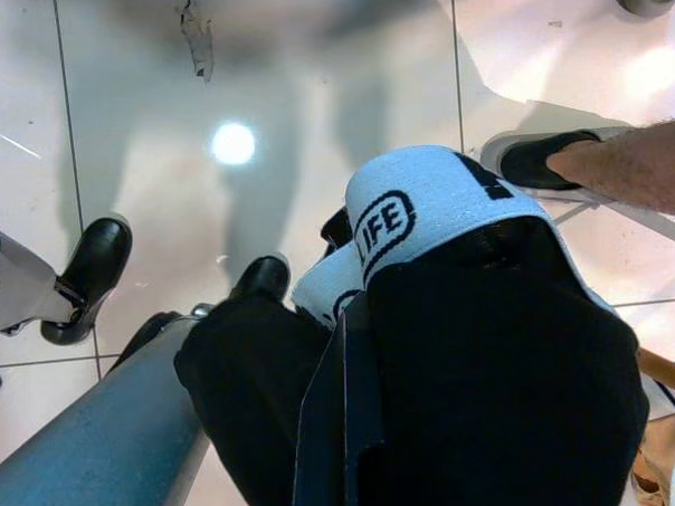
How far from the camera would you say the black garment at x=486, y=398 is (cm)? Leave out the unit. 7.1
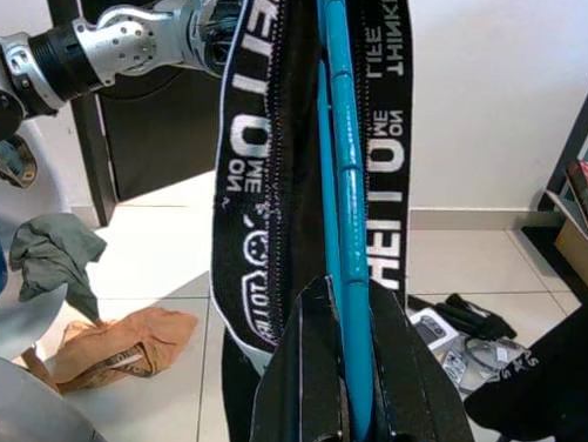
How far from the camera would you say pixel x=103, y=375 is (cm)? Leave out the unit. 110.8
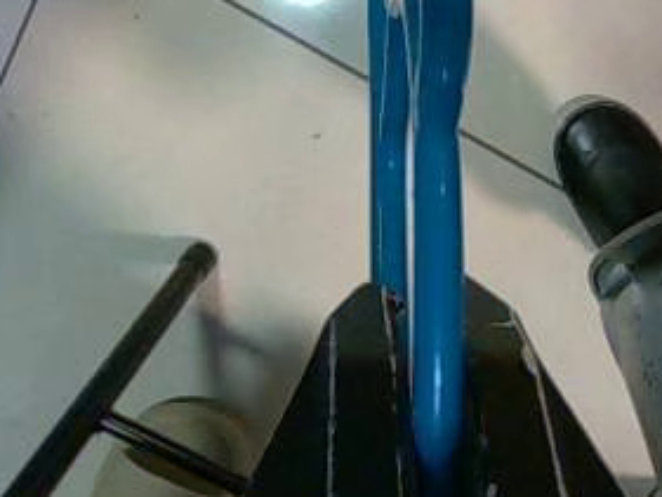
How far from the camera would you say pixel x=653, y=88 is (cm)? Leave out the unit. 65.4
